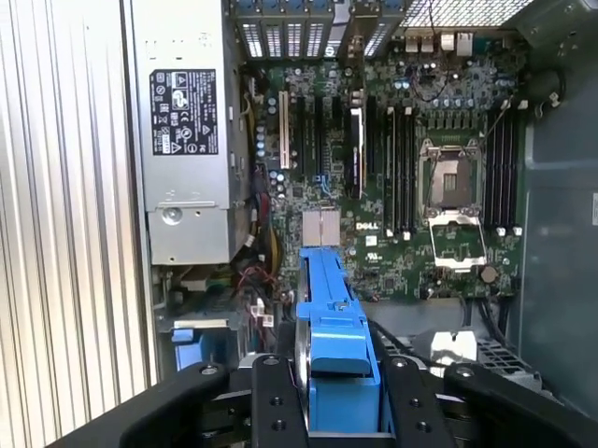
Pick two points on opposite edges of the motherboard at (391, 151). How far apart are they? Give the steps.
Physical span ≈ 28.6 cm
Edges: (388, 54), (397, 298)
Span in the image = √((397 − 388)² + (298 − 54)²) = 244 px
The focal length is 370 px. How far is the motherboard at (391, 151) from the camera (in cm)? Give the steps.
Depth = focal length × physical span / span in the image = 370 × 28.6 / 244 = 43.4 cm
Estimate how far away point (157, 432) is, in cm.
8.9
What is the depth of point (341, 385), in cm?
10.7
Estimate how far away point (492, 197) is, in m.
0.439
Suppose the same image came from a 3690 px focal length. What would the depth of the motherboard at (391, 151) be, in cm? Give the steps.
Depth = focal length × physical span / span in the image = 3690 × 28.6 / 244 = 432.5 cm
